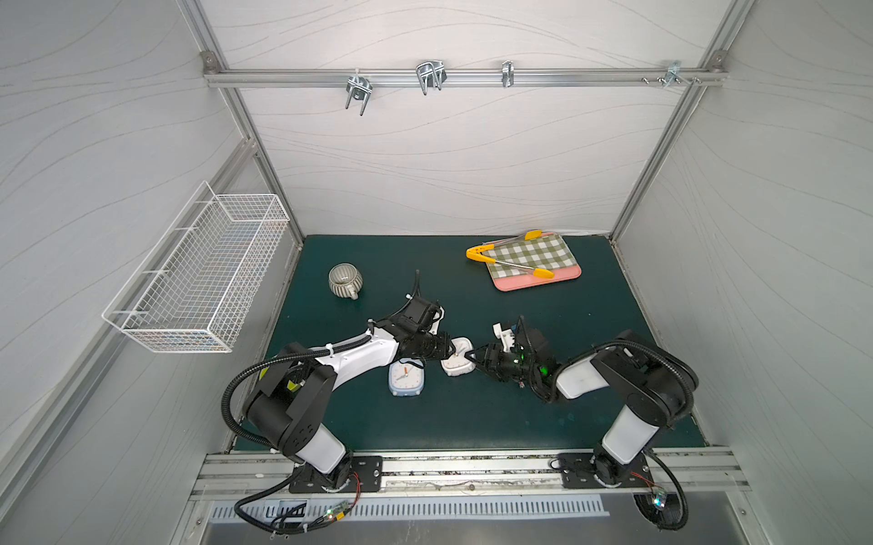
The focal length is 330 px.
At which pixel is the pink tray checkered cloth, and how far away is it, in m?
(519, 263), 1.154 m
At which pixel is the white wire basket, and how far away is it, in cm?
(197, 286), 69.6 cm
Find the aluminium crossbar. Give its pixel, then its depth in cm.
(437, 75), 75.7 cm
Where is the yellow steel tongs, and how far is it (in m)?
(474, 253), 1.151 m
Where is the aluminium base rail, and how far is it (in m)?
(686, 471), 0.772 m
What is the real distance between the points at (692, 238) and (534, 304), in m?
0.455
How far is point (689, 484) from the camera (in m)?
0.751
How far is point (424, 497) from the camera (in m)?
0.723
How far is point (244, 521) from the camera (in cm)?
66.2
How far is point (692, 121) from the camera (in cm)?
90.9
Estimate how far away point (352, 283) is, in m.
1.016
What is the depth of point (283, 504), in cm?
72.8
